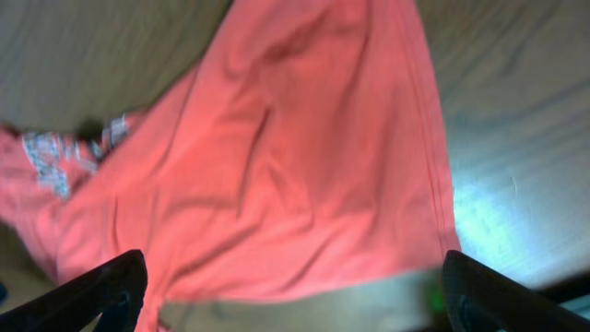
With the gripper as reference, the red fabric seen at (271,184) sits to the left.
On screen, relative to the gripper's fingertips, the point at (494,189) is higher.
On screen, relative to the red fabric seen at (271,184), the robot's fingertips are lower.
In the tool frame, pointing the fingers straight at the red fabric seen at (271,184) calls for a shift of 25 millimeters to the left and 90 millimeters down.
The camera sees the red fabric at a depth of 339 millimeters.
